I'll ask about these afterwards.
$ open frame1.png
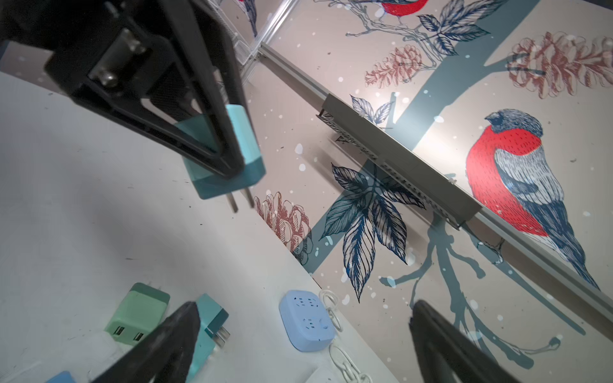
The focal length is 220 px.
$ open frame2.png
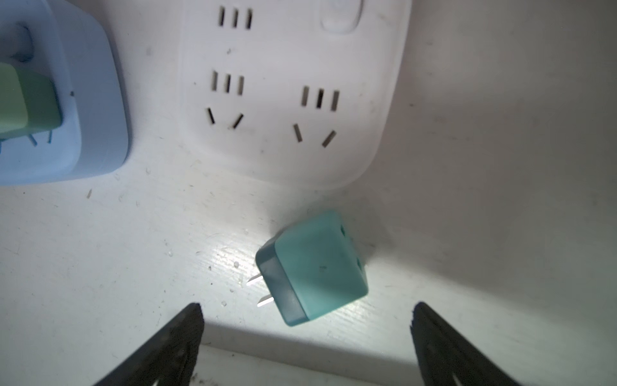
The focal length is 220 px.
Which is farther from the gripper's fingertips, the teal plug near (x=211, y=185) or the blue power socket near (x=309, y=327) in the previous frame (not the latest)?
blue power socket

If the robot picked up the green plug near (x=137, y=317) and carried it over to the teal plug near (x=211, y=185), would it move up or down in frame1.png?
up

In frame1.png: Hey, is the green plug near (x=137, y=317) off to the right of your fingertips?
No

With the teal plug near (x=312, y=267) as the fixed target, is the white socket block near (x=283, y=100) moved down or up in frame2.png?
down

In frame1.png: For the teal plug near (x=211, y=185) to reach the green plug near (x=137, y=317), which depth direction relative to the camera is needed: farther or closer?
farther

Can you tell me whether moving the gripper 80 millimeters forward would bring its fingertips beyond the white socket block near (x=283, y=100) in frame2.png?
Yes

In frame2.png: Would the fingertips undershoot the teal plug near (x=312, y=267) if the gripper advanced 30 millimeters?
No

